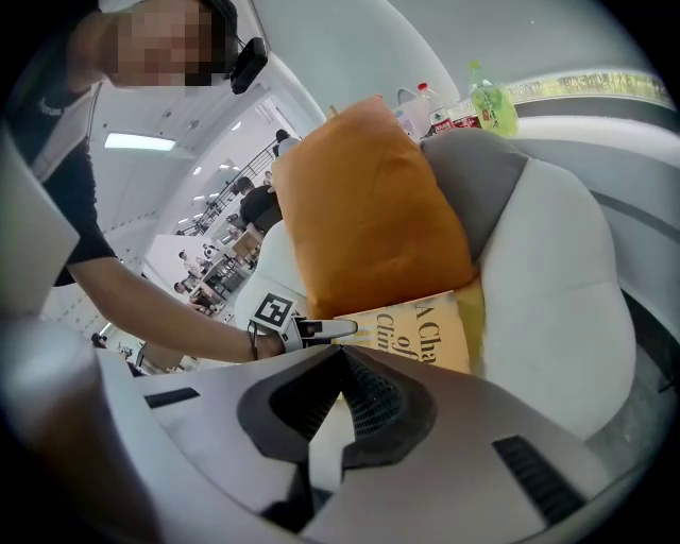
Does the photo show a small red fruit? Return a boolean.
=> false
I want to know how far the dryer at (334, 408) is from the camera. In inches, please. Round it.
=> not in this picture
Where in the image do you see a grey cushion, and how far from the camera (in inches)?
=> (473, 175), 10 inches
